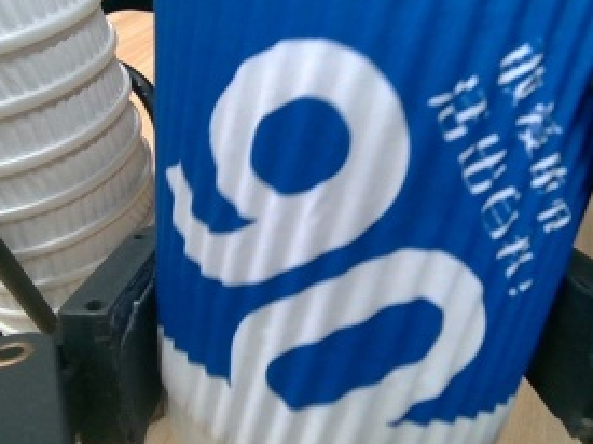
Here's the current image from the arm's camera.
[INFO] the spot at 566,39 camera range: 47 millimetres
[INFO] spatial distance the spot at 182,279 to the blue cup at pixel 350,216: 25 millimetres
[INFO] depth to the spot at 11,225: 128 millimetres
[INFO] 3D dist the spot at 184,352 to the spot at 566,39: 60 millimetres
[INFO] the blue cup at pixel 350,216 camera distance: 51 millimetres
[INFO] distance from camera to the spot at 93,337: 66 millimetres
